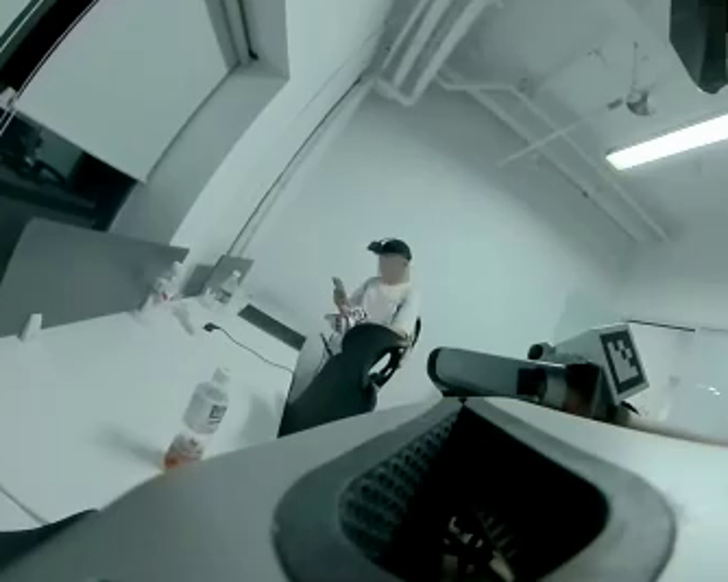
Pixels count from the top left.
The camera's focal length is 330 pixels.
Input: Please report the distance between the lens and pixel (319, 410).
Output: 0.93 m
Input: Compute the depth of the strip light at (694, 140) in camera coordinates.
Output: 1.17 m
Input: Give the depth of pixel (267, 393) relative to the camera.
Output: 1.11 m
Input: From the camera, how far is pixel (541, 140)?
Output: 2.34 m
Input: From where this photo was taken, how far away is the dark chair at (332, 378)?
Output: 0.97 m
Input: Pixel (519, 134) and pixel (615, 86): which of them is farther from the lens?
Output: pixel (519, 134)
